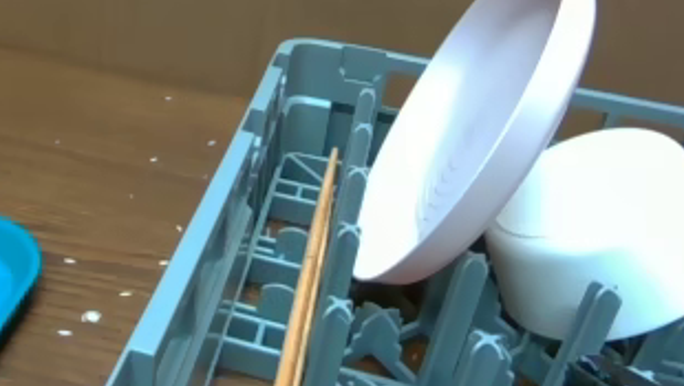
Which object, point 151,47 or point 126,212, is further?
point 151,47

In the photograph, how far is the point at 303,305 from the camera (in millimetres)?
353

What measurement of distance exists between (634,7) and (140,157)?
39.1 centimetres

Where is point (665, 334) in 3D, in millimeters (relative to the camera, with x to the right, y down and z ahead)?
(137, 60, 343)

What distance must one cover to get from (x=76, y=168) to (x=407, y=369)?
0.27 meters

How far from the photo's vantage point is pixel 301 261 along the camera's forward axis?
421mm

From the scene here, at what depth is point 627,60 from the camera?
23.59 inches

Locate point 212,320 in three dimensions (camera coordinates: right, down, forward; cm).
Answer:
(-5.8, 5.7, 31.9)

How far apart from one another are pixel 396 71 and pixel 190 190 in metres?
0.16

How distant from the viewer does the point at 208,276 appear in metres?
0.29

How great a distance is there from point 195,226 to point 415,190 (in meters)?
0.16

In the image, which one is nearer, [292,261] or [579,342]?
[579,342]

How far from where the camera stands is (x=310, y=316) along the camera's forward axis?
339mm

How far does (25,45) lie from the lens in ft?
2.15

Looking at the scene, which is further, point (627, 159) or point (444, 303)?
point (627, 159)

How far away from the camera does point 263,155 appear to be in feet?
1.36

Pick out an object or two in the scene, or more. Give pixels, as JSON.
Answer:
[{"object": "rack", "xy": [175, 345]}]

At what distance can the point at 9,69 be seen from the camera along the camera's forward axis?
0.61 meters
